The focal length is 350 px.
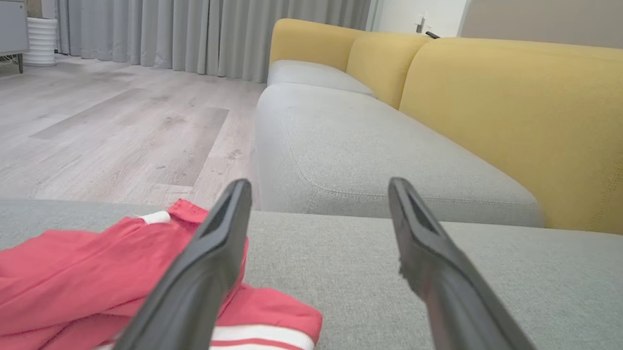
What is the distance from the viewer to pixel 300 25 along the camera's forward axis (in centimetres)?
269.4

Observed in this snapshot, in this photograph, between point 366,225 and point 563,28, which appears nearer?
point 366,225

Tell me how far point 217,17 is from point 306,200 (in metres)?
3.24

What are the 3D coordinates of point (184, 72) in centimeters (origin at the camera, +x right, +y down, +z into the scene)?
(-123.6, -99.7, 333.4)

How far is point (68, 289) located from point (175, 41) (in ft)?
11.89

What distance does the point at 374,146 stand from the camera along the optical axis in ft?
2.53

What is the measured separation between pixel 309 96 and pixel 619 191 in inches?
35.67

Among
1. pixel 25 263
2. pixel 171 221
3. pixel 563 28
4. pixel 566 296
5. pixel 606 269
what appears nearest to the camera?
pixel 25 263

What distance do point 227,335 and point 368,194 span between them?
0.45 meters

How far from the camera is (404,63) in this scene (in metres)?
1.65

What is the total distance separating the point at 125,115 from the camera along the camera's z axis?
1.85 meters

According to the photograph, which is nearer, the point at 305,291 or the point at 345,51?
the point at 305,291

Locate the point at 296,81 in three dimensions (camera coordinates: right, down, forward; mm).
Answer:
(-76, -482, 1757)

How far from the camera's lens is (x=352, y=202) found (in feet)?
2.04

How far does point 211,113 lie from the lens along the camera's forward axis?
218.7cm

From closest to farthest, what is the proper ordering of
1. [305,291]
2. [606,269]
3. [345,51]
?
[305,291]
[606,269]
[345,51]

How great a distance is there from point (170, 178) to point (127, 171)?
16.1 cm

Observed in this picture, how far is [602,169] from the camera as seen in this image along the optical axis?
2.164ft

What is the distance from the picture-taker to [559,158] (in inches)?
29.38

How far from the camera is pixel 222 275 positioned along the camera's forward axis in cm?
8.0

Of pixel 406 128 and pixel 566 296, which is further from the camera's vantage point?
pixel 406 128

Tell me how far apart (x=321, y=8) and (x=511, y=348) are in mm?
3735

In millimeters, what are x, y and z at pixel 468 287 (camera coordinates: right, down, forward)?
(33, 24, 73)
